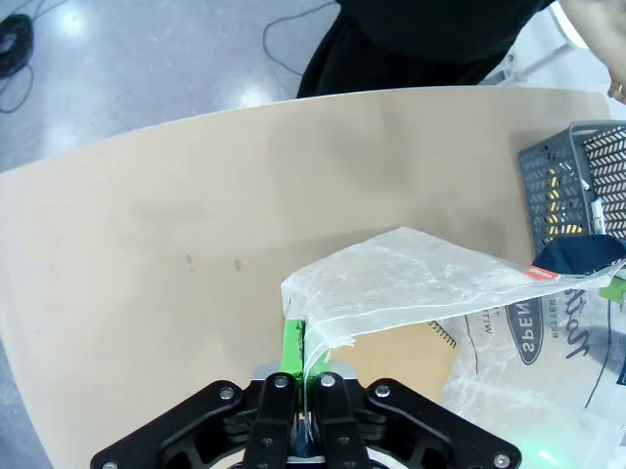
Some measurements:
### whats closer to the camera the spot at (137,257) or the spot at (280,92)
It looks like the spot at (137,257) is nearer.

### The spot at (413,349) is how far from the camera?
It's about 41.7cm away.

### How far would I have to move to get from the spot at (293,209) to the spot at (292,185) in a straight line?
Close to 3.0cm.

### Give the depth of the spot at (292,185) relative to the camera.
Looks like 42.6cm.

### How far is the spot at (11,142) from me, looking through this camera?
The depth is 119.4cm.

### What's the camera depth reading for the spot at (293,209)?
The camera is 42.6cm from the spot at (293,209).

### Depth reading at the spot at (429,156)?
I'd estimate 45.9cm.

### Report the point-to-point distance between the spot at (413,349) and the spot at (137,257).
It comes to 35.6cm.

